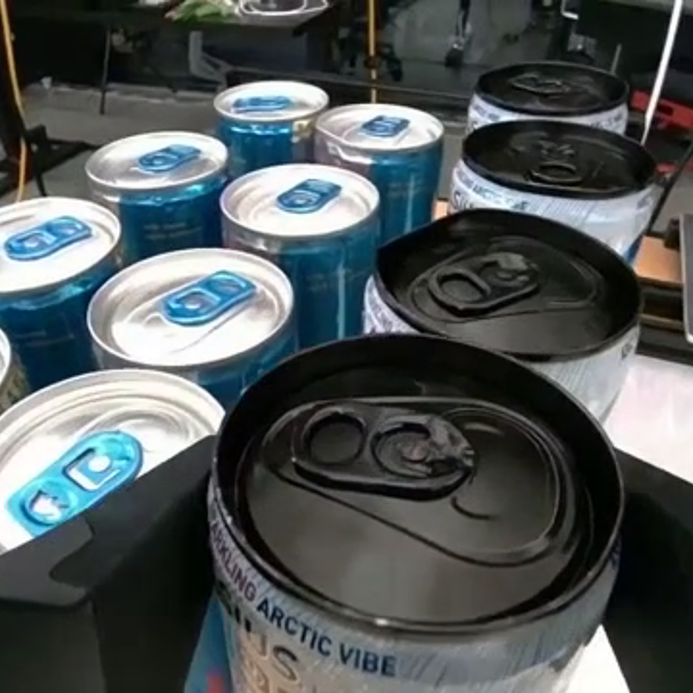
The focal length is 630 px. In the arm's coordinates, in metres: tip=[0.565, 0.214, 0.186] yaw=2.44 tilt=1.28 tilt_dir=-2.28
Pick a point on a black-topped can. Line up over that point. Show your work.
Black-topped can: at (414, 493)
Going straight down, the gripper lands at: (386, 460)
Gap right in the picture ≈ 0.001 m
Gap up in the picture ≈ -0.024 m
Picture right, in the arm's axes = (cos(yaw), sin(yaw)) = (cos(2.44), sin(2.44)) = (-0.764, 0.645)
Picture up, in the arm's axes = (-sin(yaw), cos(yaw)) = (-0.645, -0.764)
Move = gap right × picture right + gap up × picture up = 0.001 × (-0.764, 0.645) + (-0.024) × (-0.645, -0.764) = (0.015, 0.019) m
New position = tip + move = (0.565, 0.214) + (0.015, 0.019) = (0.580, 0.233) m
Length of the move = √(0.015² + 0.019²) = 0.024 m
Already lined up (within 0.02 m)? 0.024 ≥ 0.02, so no
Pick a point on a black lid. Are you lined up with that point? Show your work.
Black lid: at (547, 156)
Going straight down, the gripper lands at: (386, 460)
Gap right in the picture ≈ 0.051 m
Gap up in the picture ≈ 0.097 m
Picture right, in the arm's axes = (cos(yaw), sin(yaw)) = (cos(2.44), sin(2.44)) = (-0.764, 0.645)
Picture up, in the arm's axes = (-sin(yaw), cos(yaw)) = (-0.645, -0.764)
Move = gap right × picture right + gap up × picture up = 0.051 × (-0.764, 0.645) + 0.097 × (-0.645, -0.764) = (-0.102, -0.041) m
New position = tip + move = (0.565, 0.214) + (-0.102, -0.041) = (0.463, 0.173) m
Length of the move = √((-0.102)² + (-0.041)²) = 0.110 m
Lined up (within 0.02 m)? 0.110 ≥ 0.02, so no
